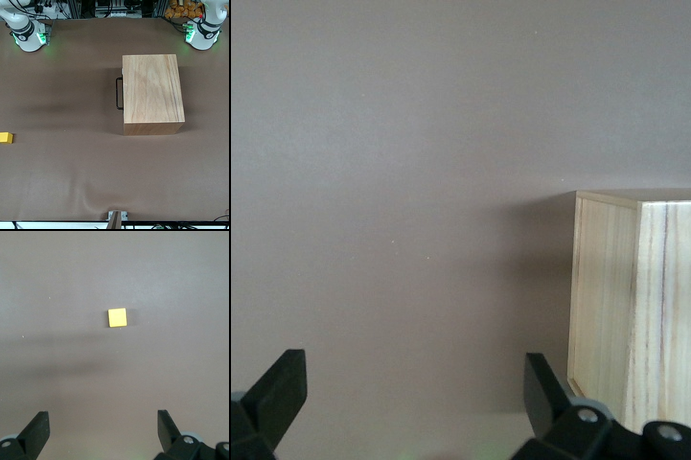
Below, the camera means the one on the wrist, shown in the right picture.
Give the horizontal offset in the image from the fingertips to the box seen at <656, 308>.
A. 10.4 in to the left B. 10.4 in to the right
B. 10.4 in to the right
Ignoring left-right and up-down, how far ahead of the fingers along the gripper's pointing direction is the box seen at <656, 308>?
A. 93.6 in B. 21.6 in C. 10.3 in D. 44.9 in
C. 10.3 in
